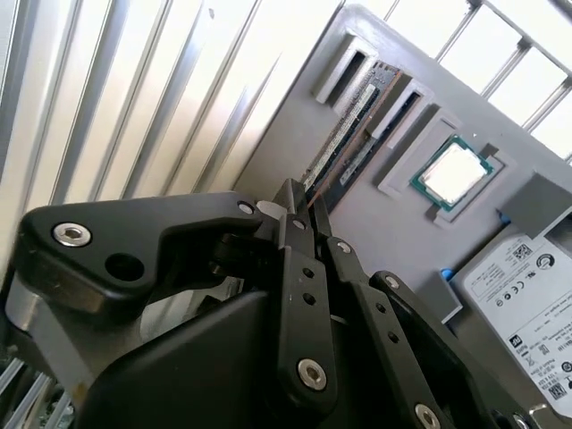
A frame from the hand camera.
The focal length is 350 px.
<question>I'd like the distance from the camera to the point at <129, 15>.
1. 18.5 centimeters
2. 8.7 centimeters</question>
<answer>1</answer>
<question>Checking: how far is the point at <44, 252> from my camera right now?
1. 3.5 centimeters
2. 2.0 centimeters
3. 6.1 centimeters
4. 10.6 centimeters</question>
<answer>3</answer>
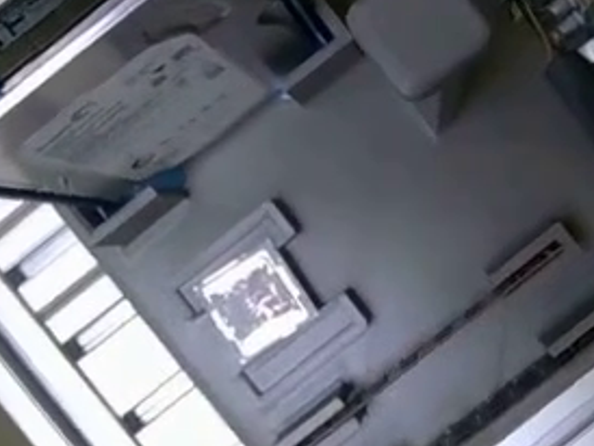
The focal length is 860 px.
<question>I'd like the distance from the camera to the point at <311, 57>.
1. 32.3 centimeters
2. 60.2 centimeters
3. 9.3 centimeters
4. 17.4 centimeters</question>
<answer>1</answer>
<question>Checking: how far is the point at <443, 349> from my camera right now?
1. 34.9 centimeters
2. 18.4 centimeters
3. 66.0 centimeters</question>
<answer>1</answer>
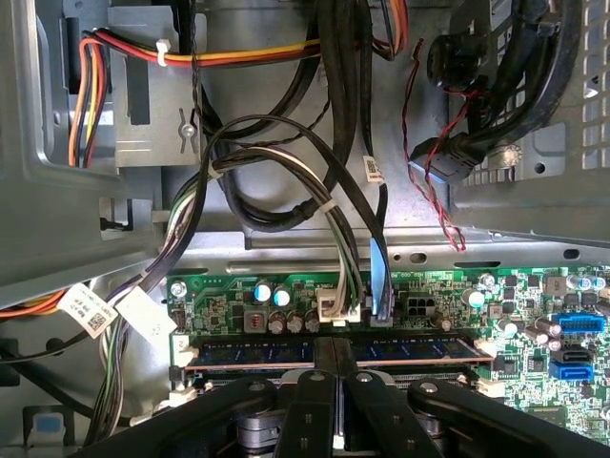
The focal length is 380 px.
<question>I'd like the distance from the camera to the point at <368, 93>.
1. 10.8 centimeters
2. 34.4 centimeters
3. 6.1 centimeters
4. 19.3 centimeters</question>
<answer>4</answer>
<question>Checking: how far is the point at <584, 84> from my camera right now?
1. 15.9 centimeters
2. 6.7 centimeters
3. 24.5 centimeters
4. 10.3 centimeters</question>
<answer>4</answer>
